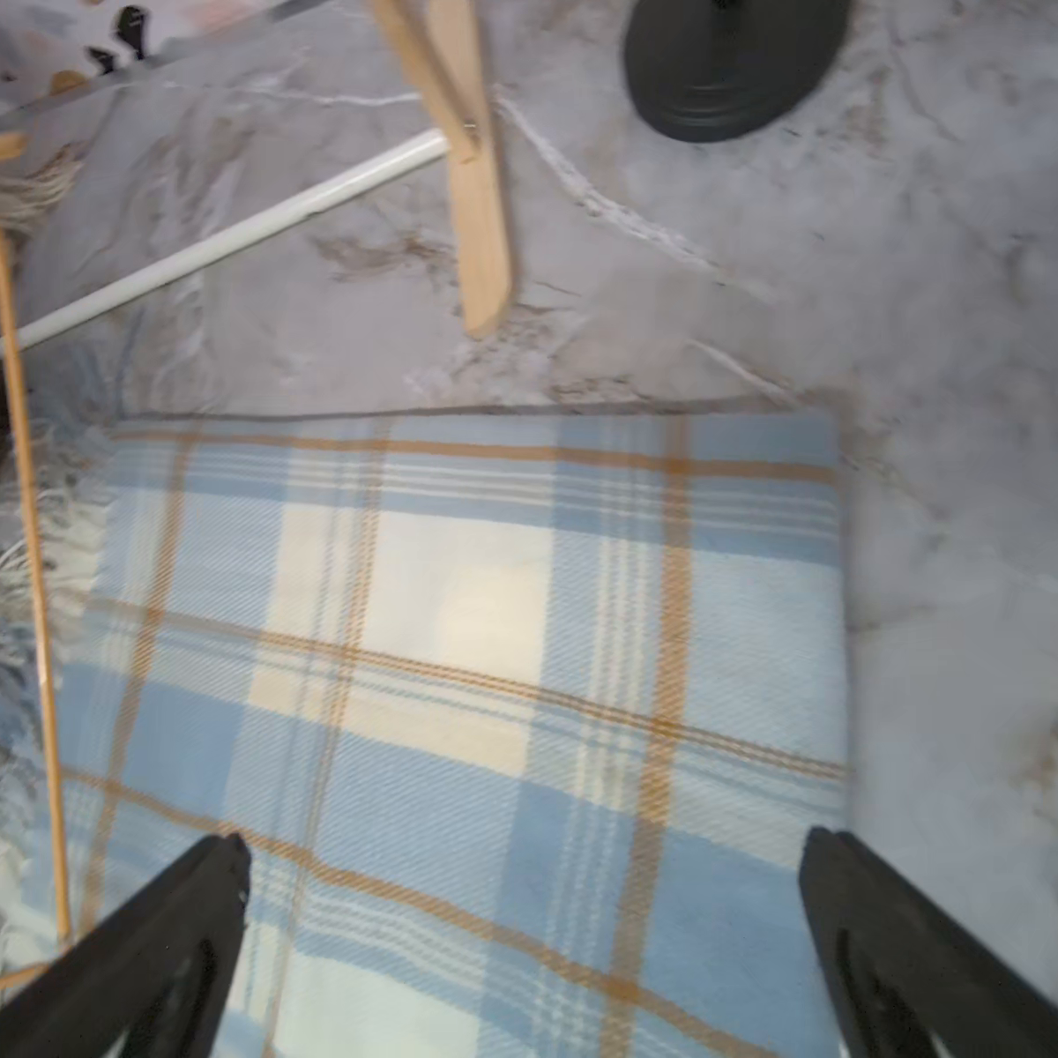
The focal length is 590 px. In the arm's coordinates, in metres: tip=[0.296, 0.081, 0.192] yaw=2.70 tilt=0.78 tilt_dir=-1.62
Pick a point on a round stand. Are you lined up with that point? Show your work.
Round stand: pixel (721, 60)
Where the gripper would land if it went straight down: (674, 756)
Gap right in the picture ≈ 0.041 m
Gap up in the picture ≈ 0.299 m
Picture right, in the arm's axes = (cos(yaw), sin(yaw)) = (cos(2.70), sin(2.70)) = (-0.904, 0.427)
Picture up, in the arm's axes = (-sin(yaw), cos(yaw)) = (-0.427, -0.904)
Move = gap right × picture right + gap up × picture up = 0.041 × (-0.904, 0.427) + 0.299 × (-0.427, -0.904) = (-0.165, -0.253) m
New position = tip + move = (0.296, 0.081) + (-0.165, -0.253) = (0.131, -0.172) m
Length of the move = √((-0.165)² + (-0.253)²) = 0.302 m
Lined up (within 0.02 m)? 0.302 ≥ 0.02, so no
